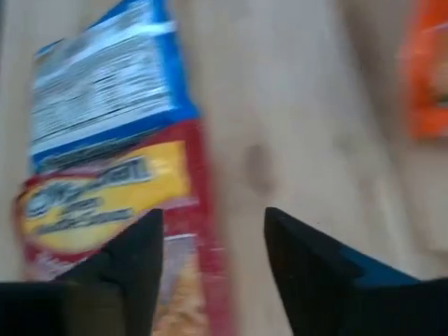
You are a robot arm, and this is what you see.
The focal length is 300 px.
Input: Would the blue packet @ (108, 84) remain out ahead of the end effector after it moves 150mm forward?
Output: No.
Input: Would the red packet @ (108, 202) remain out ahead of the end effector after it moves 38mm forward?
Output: Yes.
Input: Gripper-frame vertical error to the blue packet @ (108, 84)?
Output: Move 37mm up.
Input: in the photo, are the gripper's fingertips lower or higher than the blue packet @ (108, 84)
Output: The gripper's fingertips are lower in the photo.
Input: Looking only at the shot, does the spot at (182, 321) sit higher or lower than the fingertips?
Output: The spot at (182, 321) is lower in the shot.
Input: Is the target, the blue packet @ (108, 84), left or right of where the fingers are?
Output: The answer is left.
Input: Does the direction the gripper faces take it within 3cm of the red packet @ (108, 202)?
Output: No.
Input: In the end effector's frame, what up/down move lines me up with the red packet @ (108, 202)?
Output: It's 23mm down in the gripper's frame.
